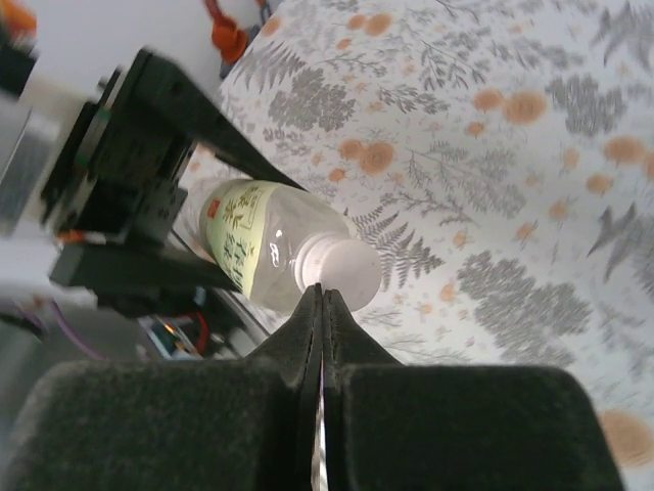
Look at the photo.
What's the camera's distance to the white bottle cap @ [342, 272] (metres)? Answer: Roughly 0.151 m.
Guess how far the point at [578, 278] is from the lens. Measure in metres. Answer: The depth is 0.360 m.
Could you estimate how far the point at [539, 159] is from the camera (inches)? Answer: I'd say 16.2 in.
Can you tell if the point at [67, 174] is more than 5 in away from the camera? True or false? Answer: True.
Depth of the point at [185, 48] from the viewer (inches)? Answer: 27.7 in from the camera.
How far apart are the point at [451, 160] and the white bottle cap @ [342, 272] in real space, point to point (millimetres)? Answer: Approximately 350 mm.
